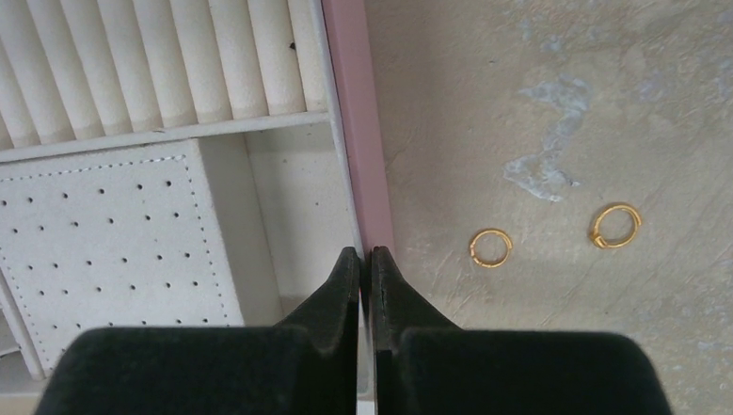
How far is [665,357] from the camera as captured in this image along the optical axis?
21.8 cm

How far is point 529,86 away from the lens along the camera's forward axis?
189mm

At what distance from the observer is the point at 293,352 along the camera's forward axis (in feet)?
0.11

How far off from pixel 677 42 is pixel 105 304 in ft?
0.94

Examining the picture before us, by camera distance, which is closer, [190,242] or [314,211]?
[190,242]

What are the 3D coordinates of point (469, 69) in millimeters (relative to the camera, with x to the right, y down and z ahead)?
(48, -65, 191)

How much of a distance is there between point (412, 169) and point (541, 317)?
0.11m

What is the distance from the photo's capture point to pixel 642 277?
0.681 feet

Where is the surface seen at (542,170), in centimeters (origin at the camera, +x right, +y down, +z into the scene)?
(8.6, -1.8, 19.9)

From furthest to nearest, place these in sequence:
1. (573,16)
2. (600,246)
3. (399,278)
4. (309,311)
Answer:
(600,246)
(573,16)
(399,278)
(309,311)

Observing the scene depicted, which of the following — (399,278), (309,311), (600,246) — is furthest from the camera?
(600,246)

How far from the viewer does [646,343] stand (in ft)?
0.71

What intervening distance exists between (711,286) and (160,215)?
0.27 metres

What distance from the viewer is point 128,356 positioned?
3.3 cm

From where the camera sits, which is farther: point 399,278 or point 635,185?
point 635,185

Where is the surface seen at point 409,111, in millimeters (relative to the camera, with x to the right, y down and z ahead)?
(21, -47, 201)

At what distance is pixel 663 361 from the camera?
219 mm

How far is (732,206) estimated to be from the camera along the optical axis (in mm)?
191

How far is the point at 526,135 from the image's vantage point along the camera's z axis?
0.642 feet

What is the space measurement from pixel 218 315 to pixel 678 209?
226 millimetres

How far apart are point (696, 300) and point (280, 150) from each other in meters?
0.23

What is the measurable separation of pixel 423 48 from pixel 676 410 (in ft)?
0.80

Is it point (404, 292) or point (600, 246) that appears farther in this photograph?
point (600, 246)
